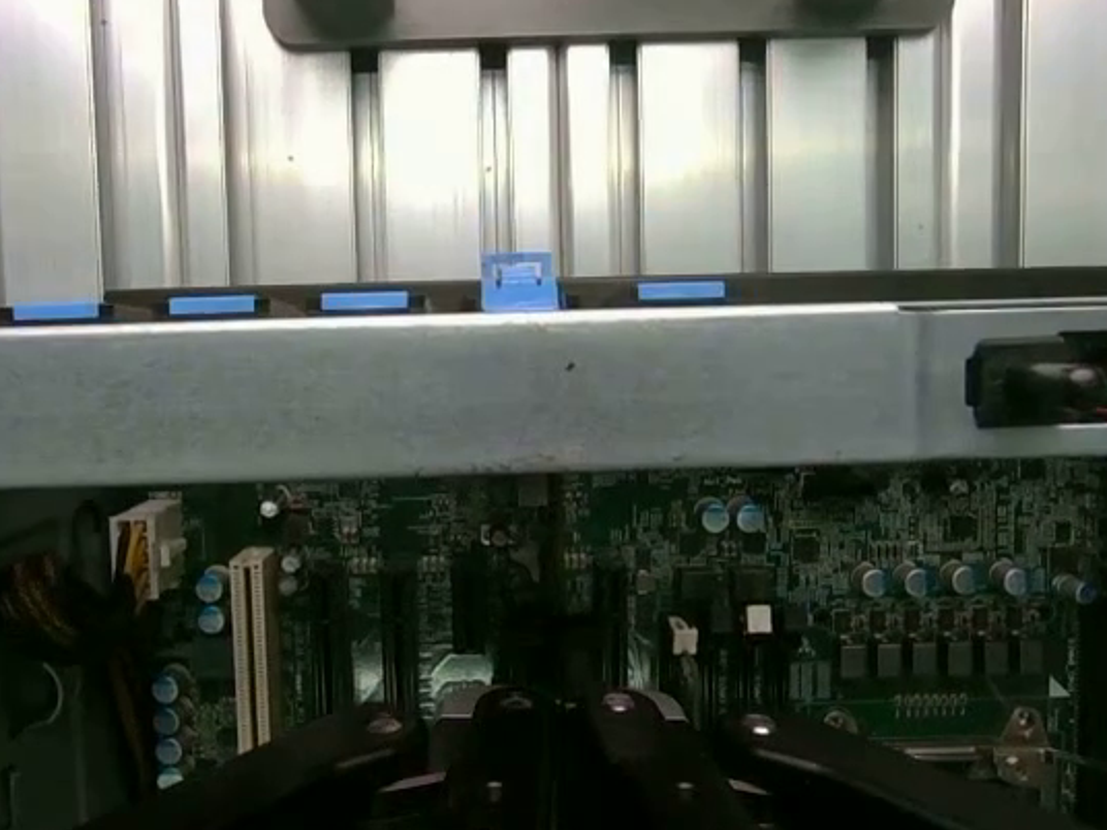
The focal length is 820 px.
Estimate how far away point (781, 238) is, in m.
0.25
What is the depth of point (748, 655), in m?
0.23
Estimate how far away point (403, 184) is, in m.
0.25
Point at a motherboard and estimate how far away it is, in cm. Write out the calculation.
Location: (903, 605)
Endpoints: (155, 634), (1079, 634)
Apparent size = 1079 - 155 = 924 px
Actual size ≈ 27.1 cm
Depth = focal length * actual size / apparent size = 820 * 27.1 / 924 = 24.0 cm
